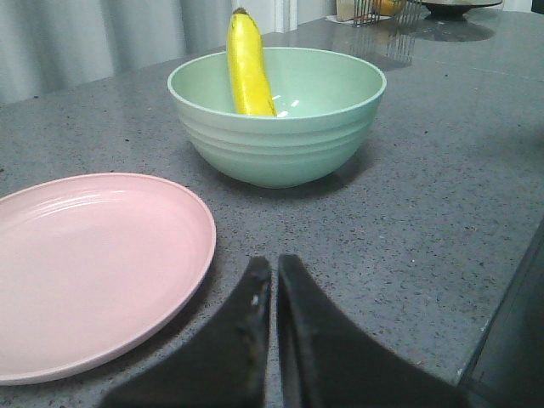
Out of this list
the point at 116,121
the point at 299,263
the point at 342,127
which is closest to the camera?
the point at 299,263

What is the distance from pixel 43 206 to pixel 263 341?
1.135ft

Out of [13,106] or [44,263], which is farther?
[13,106]

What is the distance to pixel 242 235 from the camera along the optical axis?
342 millimetres

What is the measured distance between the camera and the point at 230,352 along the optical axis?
0.07 metres

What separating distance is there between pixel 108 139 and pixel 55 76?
0.25 meters

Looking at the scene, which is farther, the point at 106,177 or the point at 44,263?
the point at 106,177

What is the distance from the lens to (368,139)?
493 millimetres

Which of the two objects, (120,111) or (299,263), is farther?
(120,111)

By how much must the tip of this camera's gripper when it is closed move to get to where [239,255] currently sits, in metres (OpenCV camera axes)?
(-0.025, 0.019, 0.205)

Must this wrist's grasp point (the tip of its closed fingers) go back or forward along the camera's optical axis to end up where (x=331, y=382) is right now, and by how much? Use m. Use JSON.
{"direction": "back", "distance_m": 0.060}

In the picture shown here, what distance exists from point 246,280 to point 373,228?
27.3 centimetres

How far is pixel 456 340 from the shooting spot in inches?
10.25

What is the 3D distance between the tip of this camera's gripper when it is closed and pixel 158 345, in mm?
166

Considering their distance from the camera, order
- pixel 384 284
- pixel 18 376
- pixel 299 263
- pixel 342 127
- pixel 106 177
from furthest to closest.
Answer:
pixel 106 177 → pixel 342 127 → pixel 384 284 → pixel 18 376 → pixel 299 263

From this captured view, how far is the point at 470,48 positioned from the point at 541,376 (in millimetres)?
740

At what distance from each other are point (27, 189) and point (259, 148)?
0.20 metres

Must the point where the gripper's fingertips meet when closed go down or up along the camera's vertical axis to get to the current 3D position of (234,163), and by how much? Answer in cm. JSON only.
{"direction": "up", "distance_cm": 5.2}

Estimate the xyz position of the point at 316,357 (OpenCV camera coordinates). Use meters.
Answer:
(0.007, 0.026, 0.064)

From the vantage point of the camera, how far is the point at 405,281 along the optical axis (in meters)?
0.30

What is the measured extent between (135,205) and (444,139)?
354mm

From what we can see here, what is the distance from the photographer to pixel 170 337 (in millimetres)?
259

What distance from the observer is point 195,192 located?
1.285ft

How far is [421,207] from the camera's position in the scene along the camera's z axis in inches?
14.84

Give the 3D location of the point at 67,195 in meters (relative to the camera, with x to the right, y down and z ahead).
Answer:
(-0.178, 0.007, 0.368)

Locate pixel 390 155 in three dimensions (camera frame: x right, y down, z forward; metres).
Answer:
(0.130, -0.035, 0.463)

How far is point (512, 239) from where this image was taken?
0.34 m
